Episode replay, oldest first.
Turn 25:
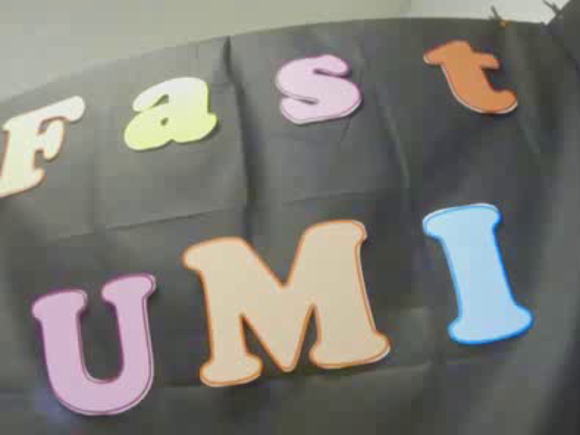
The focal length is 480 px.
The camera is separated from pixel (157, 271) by 39 inches.
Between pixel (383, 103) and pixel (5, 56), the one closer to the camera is pixel (383, 103).
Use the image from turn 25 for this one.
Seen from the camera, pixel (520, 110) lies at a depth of 43 inches.
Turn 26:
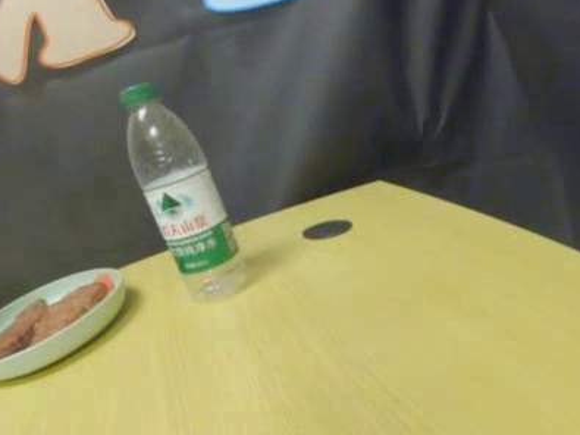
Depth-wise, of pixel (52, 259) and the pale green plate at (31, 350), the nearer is the pale green plate at (31, 350).
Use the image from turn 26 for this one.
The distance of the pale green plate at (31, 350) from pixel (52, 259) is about 16 inches.
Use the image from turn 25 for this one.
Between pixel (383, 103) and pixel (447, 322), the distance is 24 inches.
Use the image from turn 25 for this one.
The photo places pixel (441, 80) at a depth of 46 inches.
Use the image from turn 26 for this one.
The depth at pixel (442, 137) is 32 inches.
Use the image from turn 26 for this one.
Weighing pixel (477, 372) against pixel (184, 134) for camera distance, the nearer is pixel (477, 372).
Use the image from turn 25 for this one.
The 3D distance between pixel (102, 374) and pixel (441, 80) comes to 45 inches.
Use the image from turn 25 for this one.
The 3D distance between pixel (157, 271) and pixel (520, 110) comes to 39 inches.
